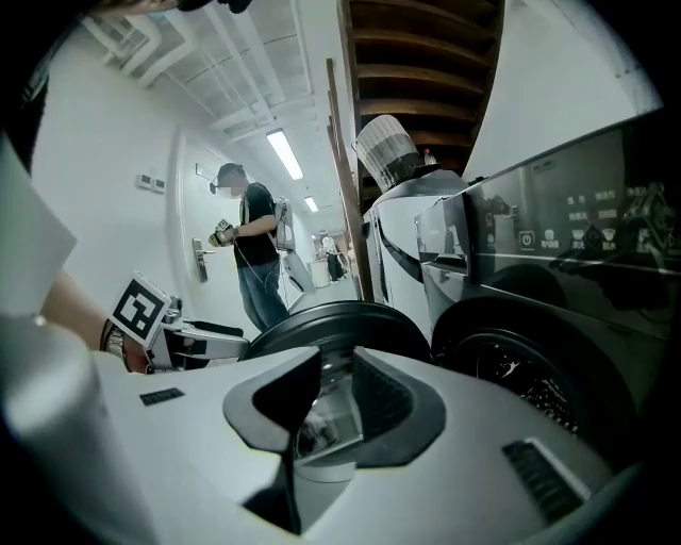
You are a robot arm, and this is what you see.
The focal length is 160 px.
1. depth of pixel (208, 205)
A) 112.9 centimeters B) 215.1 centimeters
A)
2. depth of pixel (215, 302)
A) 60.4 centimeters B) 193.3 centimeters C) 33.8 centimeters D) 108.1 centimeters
D)
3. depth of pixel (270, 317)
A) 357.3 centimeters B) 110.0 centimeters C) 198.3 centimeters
B)
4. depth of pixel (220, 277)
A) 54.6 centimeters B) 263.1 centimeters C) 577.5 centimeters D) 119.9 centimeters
D)
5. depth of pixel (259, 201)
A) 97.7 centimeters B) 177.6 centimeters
A)
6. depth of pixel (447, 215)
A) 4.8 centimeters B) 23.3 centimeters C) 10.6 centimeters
B)
